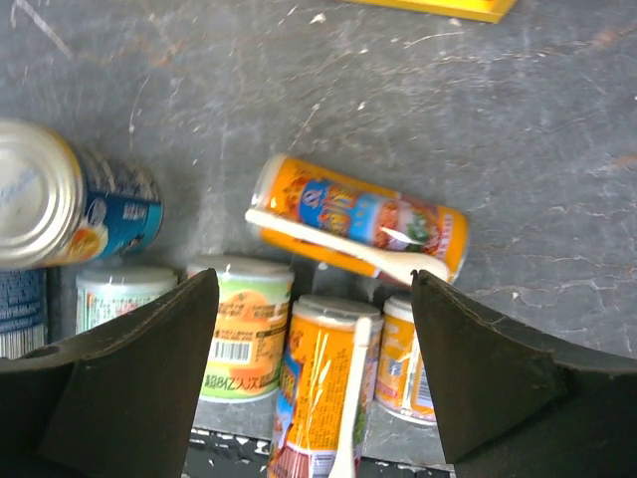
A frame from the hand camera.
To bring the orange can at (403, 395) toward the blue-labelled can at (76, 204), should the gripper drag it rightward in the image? No.
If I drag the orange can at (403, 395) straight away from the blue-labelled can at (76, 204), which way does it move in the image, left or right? Right.
